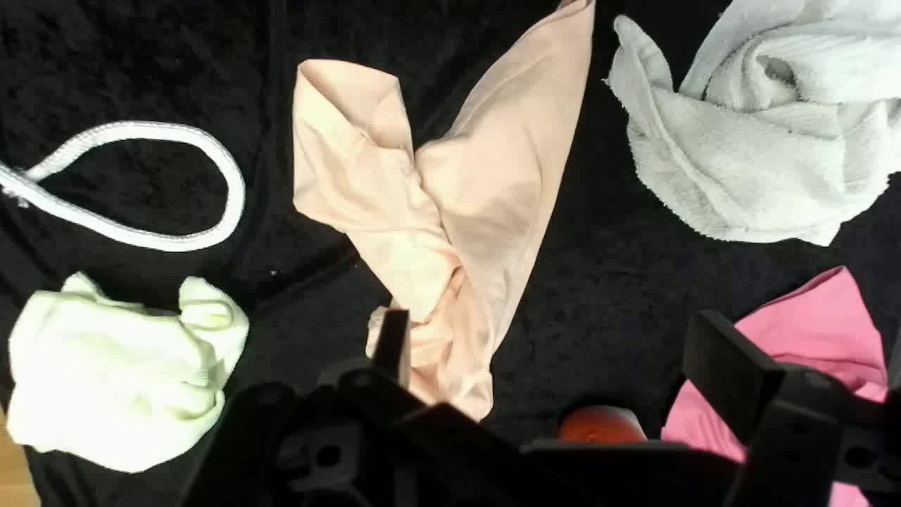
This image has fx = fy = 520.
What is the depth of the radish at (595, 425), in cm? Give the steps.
Actual span ≈ 6.9 cm
Edges: (560, 425), (640, 425)
Apparent span = 640 − 560 = 80 px
Distance = focal length × actual span ÷ apparent span = 520 × 6.9 ÷ 80 = 44.9 cm
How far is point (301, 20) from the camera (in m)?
0.376
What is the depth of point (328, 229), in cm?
43.5
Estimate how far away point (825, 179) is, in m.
0.345
